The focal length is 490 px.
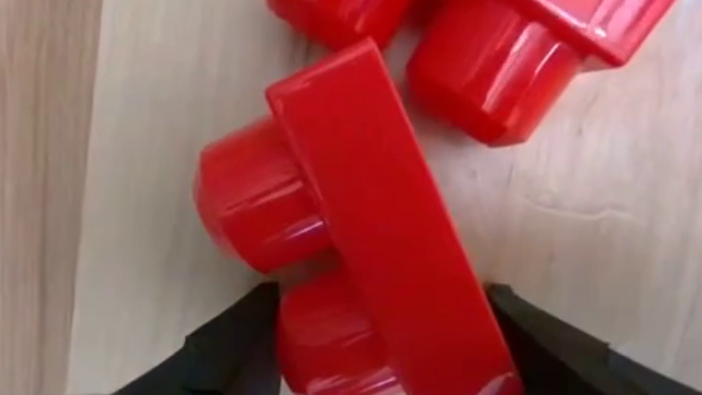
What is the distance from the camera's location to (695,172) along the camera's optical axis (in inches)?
3.85

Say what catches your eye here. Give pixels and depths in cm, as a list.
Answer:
- red block [365,240]: 7.7 cm

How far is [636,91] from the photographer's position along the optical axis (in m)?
0.097

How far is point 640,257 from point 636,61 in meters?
0.039

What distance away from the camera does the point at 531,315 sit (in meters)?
0.088

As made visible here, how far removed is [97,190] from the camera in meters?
0.105

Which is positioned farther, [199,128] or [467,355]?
[199,128]

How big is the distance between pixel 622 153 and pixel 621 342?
0.132 feet

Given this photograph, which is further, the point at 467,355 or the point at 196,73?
the point at 196,73

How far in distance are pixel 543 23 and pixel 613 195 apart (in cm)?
4.2

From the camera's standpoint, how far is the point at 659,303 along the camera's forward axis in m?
0.101

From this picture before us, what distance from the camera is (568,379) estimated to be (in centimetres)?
6.8

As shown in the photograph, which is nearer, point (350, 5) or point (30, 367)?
point (350, 5)

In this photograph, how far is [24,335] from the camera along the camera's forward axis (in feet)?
0.361

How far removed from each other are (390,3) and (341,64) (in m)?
0.018

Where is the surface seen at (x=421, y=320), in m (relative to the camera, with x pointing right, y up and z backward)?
(0.011, -0.020, -0.078)

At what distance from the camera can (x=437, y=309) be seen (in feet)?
0.255

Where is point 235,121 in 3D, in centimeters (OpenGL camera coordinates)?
(-2.4, 1.6, -10.1)
